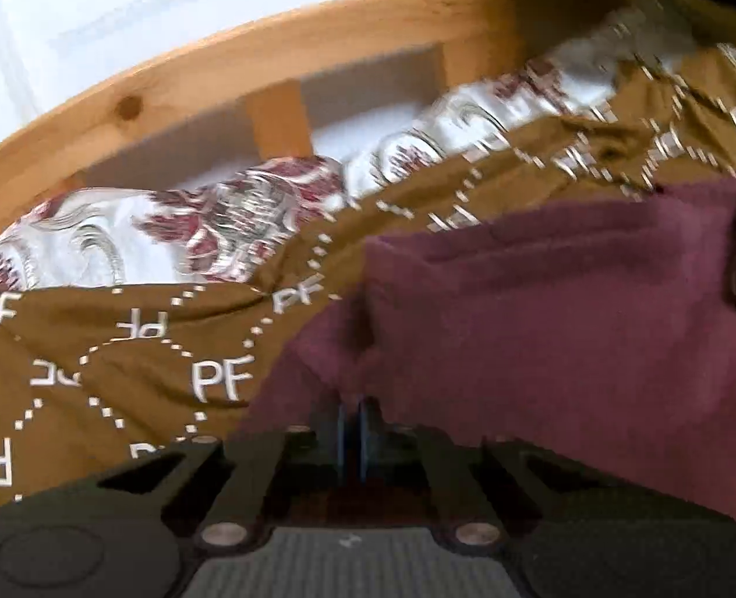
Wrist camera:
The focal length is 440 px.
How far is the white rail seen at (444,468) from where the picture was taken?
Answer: No white rail in view, so I can't say.
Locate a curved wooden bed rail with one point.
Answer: (173,92)
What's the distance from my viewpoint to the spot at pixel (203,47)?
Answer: 0.273 m
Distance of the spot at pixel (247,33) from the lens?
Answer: 0.281 m
